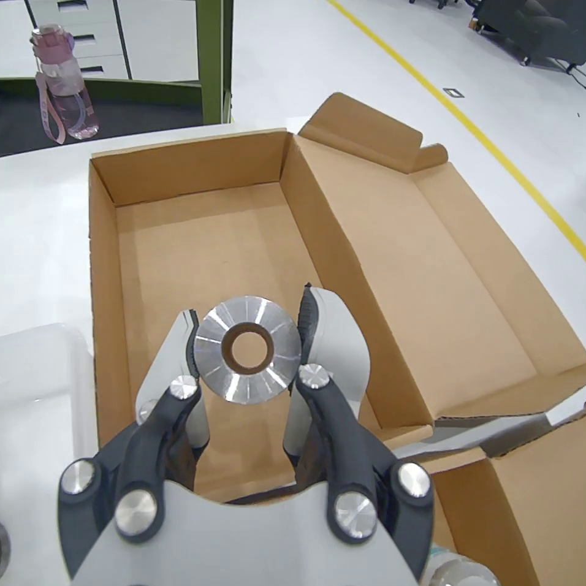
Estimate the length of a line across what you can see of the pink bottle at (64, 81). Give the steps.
True span ≈ 9.7 cm
Edge pixels: (38, 89), (82, 76)
Span in pixels = √((82 - 38)² + (89 - 76)²) = 46 px
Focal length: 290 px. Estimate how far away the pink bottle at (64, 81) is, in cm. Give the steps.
Distance = focal length × true span / span in pixels = 290 × 9.7 / 46 = 61.2 cm
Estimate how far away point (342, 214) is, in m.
0.27
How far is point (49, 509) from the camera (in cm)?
21.5
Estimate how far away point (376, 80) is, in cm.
167.6
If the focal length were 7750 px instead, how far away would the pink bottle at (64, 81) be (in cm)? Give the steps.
Distance = focal length × true span / span in pixels = 7750 × 9.7 / 46 = 1634.2 cm
